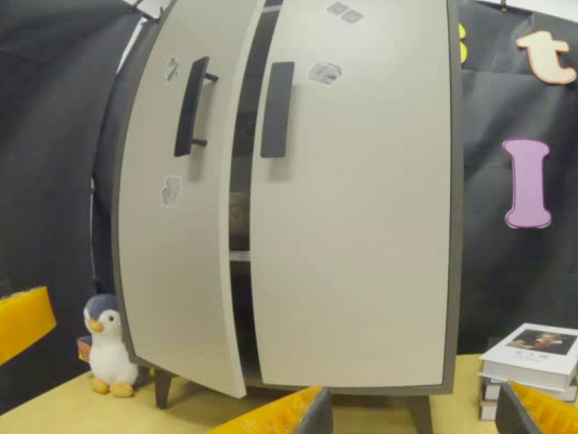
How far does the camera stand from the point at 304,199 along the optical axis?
407 mm

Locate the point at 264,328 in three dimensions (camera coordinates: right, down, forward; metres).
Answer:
(-0.038, 0.155, 0.417)

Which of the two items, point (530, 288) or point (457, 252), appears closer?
point (457, 252)

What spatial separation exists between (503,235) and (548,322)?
13.98 inches

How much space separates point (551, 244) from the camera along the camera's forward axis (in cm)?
77.3

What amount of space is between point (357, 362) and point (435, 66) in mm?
450

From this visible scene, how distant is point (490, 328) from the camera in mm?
808

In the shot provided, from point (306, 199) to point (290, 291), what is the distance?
4.92 inches

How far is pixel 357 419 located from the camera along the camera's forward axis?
0.463m

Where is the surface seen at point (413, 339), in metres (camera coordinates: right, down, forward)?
(0.147, 0.170, 0.378)

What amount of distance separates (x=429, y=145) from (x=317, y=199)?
156mm

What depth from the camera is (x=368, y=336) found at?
388 mm

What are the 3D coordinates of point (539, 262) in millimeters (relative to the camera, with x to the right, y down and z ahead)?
(699, 134, 781)

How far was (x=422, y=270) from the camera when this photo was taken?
0.385 meters

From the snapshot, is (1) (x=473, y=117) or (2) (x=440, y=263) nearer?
(2) (x=440, y=263)

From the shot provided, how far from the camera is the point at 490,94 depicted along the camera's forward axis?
829mm

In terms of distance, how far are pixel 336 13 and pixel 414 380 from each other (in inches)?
22.56

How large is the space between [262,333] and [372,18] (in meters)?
0.497

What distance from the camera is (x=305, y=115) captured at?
1.336 feet

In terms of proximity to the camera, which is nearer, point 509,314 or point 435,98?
point 435,98

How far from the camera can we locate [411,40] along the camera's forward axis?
15.66 inches
